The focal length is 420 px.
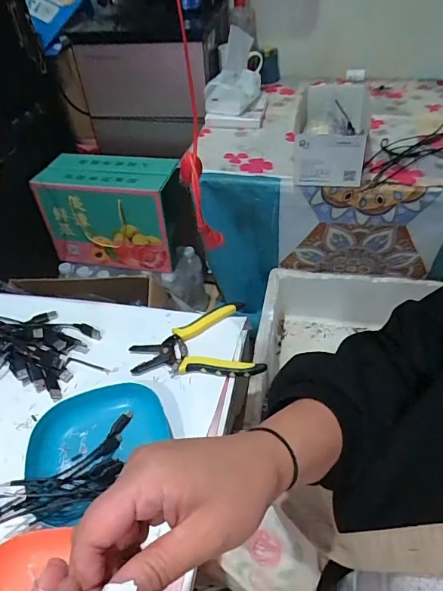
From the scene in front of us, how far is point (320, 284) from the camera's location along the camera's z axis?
943mm

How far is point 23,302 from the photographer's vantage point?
624 mm

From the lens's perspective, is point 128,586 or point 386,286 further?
point 386,286

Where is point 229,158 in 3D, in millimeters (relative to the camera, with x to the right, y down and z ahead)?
(16, -278, 861)

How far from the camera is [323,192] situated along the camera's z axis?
0.795 metres

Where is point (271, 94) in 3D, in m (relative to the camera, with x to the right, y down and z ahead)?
(0.129, -0.526, 1.109)

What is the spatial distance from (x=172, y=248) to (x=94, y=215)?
9.23 inches

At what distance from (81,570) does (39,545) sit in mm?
211

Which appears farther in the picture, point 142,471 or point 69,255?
point 69,255

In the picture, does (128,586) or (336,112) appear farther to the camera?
(336,112)

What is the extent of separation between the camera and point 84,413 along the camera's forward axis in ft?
1.529

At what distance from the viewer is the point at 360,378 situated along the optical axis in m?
0.328

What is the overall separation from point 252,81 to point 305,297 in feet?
1.841

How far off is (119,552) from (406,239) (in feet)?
2.603

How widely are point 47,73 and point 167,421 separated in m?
0.902

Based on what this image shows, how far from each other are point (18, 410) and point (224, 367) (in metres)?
0.246

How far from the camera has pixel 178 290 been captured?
1.131 metres

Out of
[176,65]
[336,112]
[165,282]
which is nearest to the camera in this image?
[336,112]

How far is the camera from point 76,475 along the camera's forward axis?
1.367 feet

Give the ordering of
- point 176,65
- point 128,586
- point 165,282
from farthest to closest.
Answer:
1. point 165,282
2. point 176,65
3. point 128,586

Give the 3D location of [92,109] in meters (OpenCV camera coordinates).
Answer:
(-0.320, -0.463, 1.056)

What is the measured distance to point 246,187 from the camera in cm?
81.9

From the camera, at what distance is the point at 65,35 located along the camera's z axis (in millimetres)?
939
